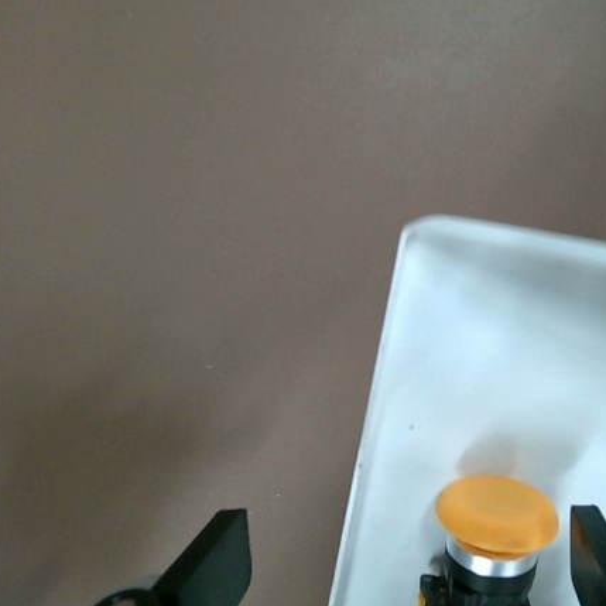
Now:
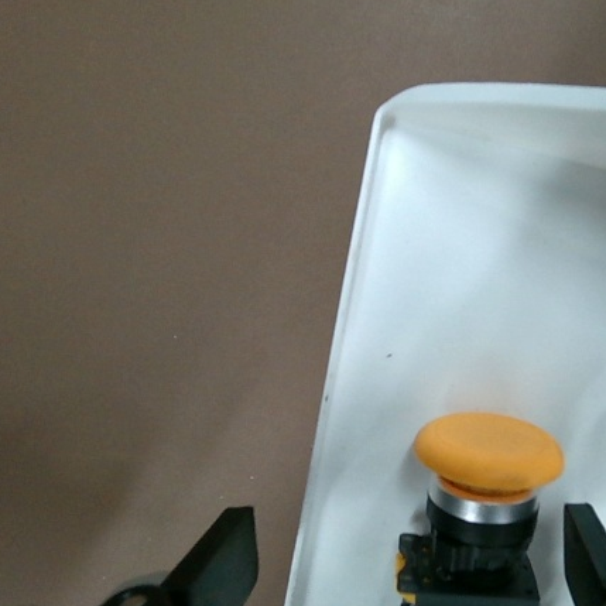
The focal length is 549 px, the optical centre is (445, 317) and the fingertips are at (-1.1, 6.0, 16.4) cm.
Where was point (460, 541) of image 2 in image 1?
[472, 589]
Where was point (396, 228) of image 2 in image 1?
[418, 323]
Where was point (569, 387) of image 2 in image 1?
[565, 454]
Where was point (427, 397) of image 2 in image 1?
[444, 461]
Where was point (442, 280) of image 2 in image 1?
[458, 365]
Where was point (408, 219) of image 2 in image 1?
[429, 315]
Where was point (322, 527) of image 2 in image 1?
[355, 567]
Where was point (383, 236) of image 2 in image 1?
[407, 331]
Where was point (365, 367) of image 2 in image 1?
[391, 437]
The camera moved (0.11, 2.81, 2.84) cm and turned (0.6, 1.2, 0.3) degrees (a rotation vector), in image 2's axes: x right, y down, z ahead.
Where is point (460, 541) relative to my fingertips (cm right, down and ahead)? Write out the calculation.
Same point in image 1: (472, 589)
Lens distortion: small
Corrected for the turn = (472, 589) rotated by (-0.6, -1.2, -0.3) degrees = (462, 596)
Parallax in y = 596 − 541 = 55 px
Pixels from centre = 596 − 317 = 279 px
Depth = (focal length × move down − pixels from centre × move ahead) / parallax = (549 × 2.81 − 279 × 2.84) / 55 = (1542.69 − 792.36) / 55 = 750.33 / 55 = 13.6 cm
Right of the camera = (x − centre x) × depth / focal length = (460 − 445) × 13.6 / 549 = 0.4 cm
Down from the camera = (y − centre y) × depth / focal length = (541 − 317) × 13.6 / 549 = 5.5 cm
Offset = (right, down, depth) − fingertips = (0.4, 5.5, 13.6) − (-1.1, 6.0, 16.4) = (1.5, -0.5, -2.8) cm
Between the fingers? maybe
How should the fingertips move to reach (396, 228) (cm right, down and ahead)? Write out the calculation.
Same point in image 1: (418, 323)
Lens distortion: small
Corrected for the turn = (418, 323) rotated by (-0.6, -1.2, -0.3) degrees = (407, 329)
Parallax in y = 329 − 228 = 101 px
Pixels from centre = 329 − 317 = 12 px
Depth = (focal length × move down − pixels from centre × move ahead) / parallax = (549 × 2.81 − 12 × 2.84) / 101 = (1542.69 − 34.08) / 101 = 1508.61 / 101 = 14.9 cm
Right of the camera = (x − centre x) × depth / focal length = (396 − 445) × 14.9 / 549 = -1.3 cm
Down from the camera = (y − centre y) × depth / focal length = (228 − 317) × 14.9 / 549 = -2.4 cm
Offset = (right, down, depth) − fingertips = (-1.3, -2.4, 14.9) − (-1.1, 6.0, 16.4) = (-0.2, -8.4, -1.5) cm
Between the fingers? no
